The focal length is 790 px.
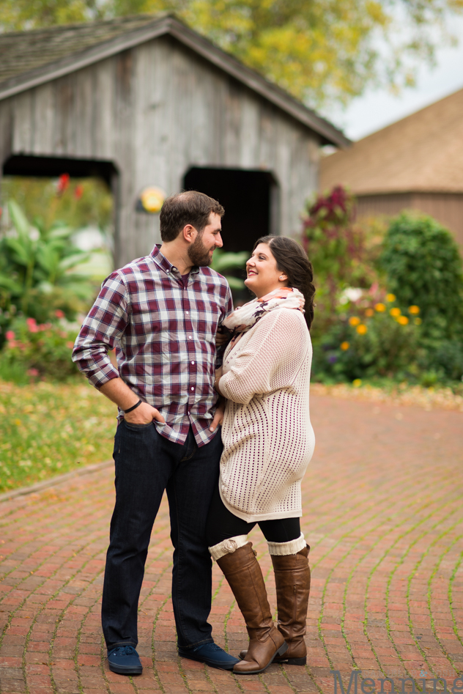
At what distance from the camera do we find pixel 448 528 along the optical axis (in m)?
5.45

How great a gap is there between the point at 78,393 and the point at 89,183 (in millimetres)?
28415

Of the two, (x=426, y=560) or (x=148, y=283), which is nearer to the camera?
(x=148, y=283)

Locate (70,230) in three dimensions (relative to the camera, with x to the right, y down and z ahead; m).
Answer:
(-2.42, -1.75, 11.89)

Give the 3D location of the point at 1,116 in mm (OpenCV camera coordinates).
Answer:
(-3350, -3355, 11498)

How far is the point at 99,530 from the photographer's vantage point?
5148 millimetres

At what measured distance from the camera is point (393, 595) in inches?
169

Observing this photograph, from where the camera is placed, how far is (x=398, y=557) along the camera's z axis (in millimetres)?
4897

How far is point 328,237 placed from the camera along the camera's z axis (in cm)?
1303

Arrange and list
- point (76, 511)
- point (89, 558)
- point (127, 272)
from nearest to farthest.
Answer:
point (127, 272)
point (89, 558)
point (76, 511)

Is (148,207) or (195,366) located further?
(148,207)

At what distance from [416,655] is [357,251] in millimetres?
10035

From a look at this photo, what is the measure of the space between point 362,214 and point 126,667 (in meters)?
25.0

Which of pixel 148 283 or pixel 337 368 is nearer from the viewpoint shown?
pixel 148 283

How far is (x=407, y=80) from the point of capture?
28.9 metres

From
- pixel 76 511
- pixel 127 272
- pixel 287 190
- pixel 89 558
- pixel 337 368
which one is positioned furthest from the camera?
pixel 287 190

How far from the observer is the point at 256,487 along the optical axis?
3.27m

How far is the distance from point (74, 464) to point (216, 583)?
99.7 inches

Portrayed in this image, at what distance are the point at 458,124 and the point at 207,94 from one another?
1818 cm

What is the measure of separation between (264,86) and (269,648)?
1138 centimetres

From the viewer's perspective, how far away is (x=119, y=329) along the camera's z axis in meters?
3.19

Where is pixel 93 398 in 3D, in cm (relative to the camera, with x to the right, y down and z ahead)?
(-157, 58, 899)

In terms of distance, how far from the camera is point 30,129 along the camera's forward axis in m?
11.8
